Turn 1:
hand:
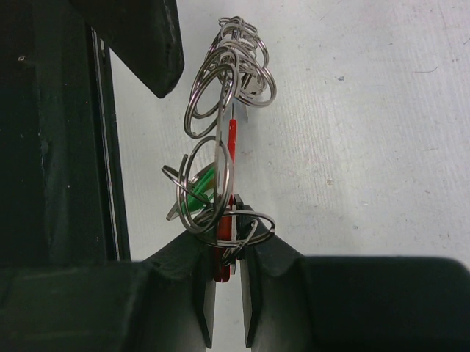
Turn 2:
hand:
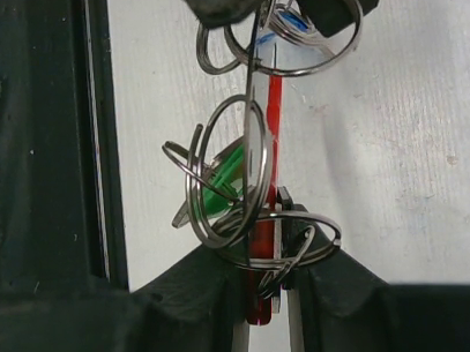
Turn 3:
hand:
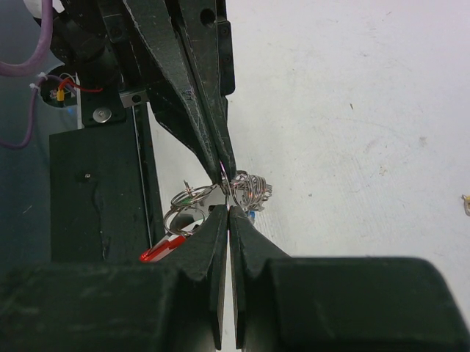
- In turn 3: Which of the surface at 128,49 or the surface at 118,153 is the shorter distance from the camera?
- Measured from the camera, the closer of the surface at 128,49 and the surface at 118,153 is the surface at 128,49.
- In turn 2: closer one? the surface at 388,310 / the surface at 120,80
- Of the surface at 388,310 and the surface at 120,80, the one in front from the camera's view is the surface at 388,310.
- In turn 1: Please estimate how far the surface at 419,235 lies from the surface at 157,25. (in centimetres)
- Straight-line distance, the surface at 419,235 to the surface at 157,25: 24.7 cm.
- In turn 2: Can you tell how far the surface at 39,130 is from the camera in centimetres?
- The camera sees the surface at 39,130 at a depth of 30.4 cm.
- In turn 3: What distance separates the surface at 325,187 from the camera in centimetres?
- The surface at 325,187 sits 44.5 cm from the camera.
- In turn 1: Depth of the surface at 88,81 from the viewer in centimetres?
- The distance between the camera and the surface at 88,81 comes out to 30.5 cm.
